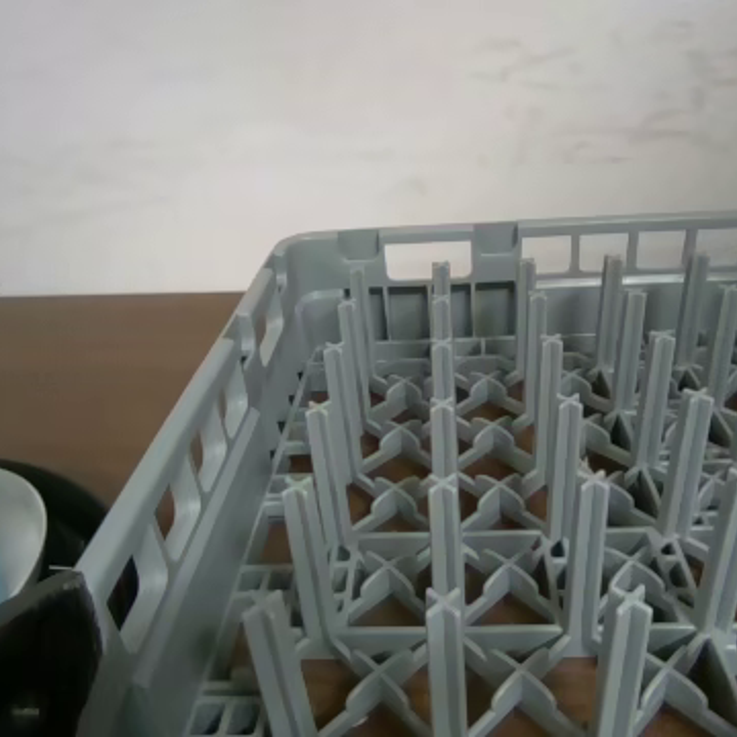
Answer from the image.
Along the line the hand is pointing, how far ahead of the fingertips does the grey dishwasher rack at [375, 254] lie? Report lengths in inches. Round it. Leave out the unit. 15
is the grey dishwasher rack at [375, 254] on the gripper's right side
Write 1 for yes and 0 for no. 0
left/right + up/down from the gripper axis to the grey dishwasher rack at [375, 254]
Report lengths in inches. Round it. 1 left / 2 down
